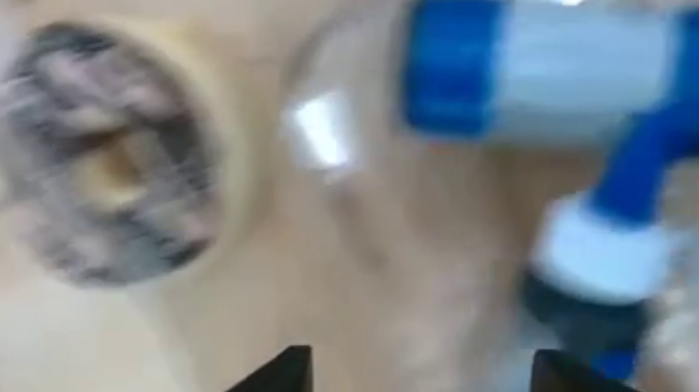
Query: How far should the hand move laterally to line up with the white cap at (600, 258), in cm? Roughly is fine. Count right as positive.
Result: 4
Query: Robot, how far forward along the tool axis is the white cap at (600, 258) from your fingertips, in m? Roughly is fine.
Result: 0.03
